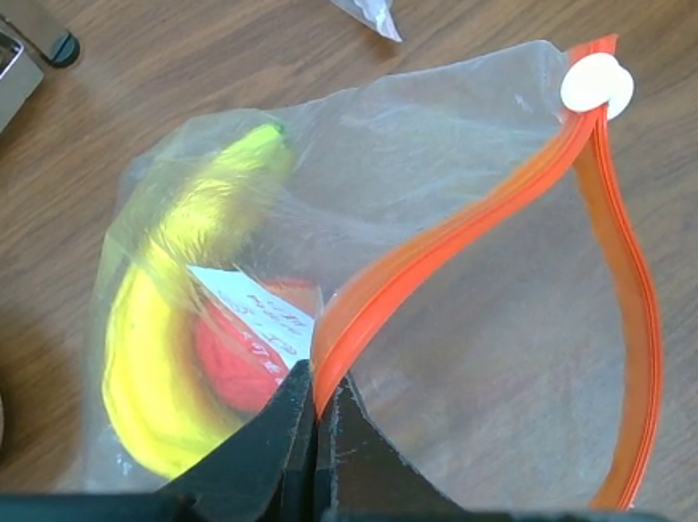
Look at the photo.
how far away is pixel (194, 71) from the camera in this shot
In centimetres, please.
~37.1 cm.
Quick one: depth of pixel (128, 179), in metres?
~0.361 m.
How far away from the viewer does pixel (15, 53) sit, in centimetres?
~34.8 cm.
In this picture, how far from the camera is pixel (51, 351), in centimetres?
~34.8 cm.
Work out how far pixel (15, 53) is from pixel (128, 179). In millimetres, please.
~91 mm.
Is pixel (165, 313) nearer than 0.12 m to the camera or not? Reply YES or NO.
NO.
